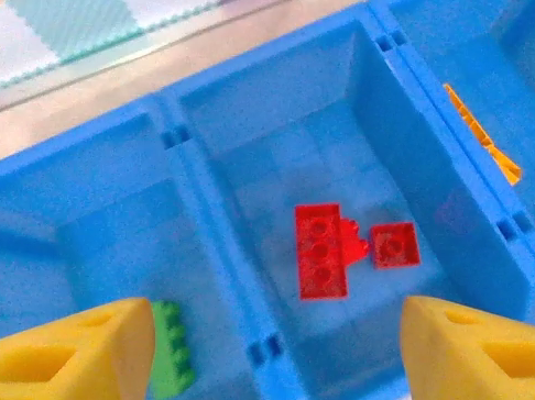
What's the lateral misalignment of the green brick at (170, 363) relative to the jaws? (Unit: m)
0.071 m left, roughly.
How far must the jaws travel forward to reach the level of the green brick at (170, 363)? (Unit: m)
The green brick at (170, 363): 0.137 m.
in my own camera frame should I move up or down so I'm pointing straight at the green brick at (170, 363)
Down from the camera's view.
